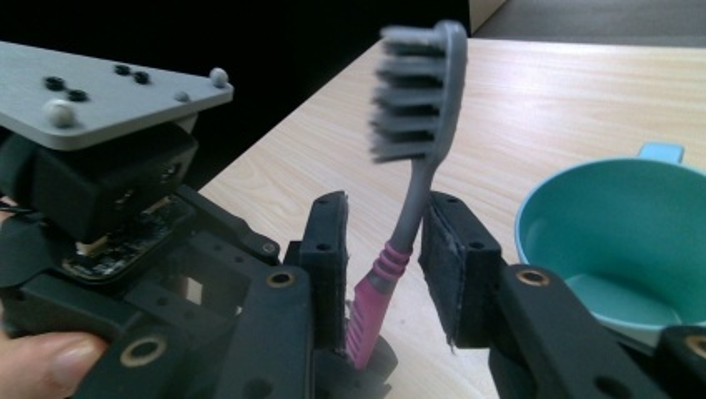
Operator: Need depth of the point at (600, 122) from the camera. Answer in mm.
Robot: 322 mm
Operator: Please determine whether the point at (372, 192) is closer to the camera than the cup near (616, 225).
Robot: No
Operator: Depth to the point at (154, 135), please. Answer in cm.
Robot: 11.2 cm
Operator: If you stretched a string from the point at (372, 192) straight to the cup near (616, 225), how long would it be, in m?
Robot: 0.225 m
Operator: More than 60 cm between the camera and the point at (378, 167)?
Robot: No
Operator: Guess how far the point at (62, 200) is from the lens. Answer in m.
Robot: 0.099 m
